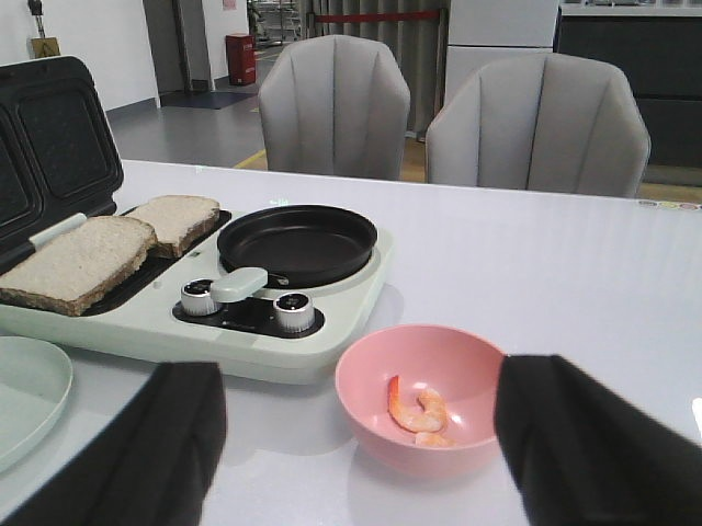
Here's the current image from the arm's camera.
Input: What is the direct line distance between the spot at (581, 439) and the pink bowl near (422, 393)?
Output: 356 mm
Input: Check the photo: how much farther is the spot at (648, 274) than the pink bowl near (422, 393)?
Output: 209 mm
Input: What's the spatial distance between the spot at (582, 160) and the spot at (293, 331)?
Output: 1034 mm
